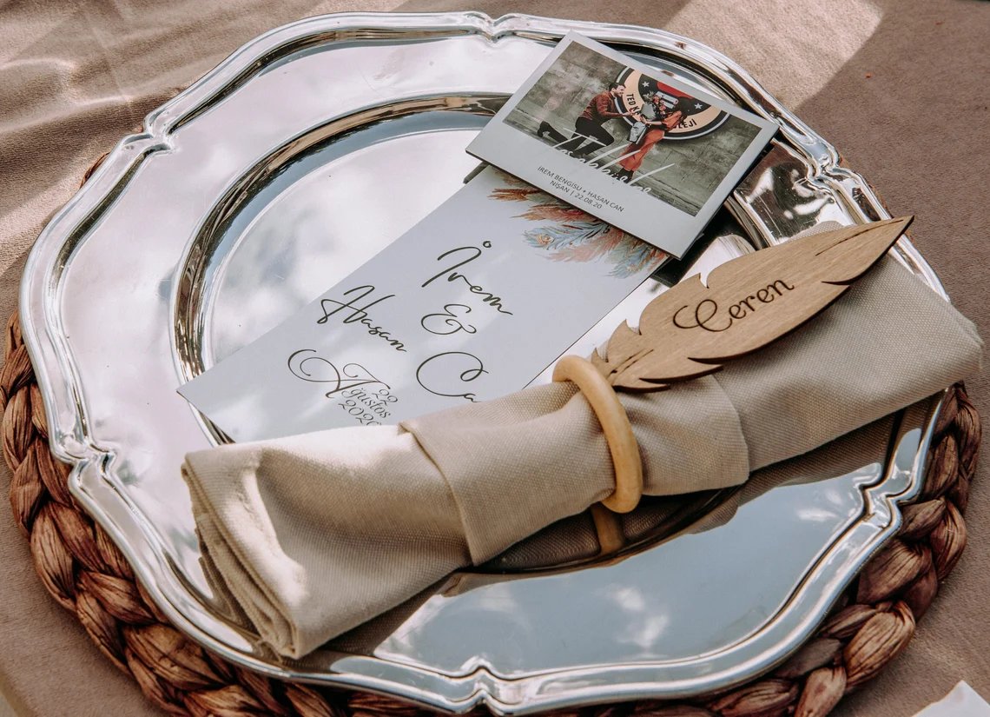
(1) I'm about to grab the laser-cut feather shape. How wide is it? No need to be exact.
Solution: 27 millimeters.
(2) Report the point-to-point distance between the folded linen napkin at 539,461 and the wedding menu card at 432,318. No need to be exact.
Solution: 85 millimeters.
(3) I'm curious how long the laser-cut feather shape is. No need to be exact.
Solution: 106 millimeters.
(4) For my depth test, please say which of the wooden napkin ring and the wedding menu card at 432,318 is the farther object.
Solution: The wedding menu card.
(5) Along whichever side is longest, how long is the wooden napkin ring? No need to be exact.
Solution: 47 millimeters.
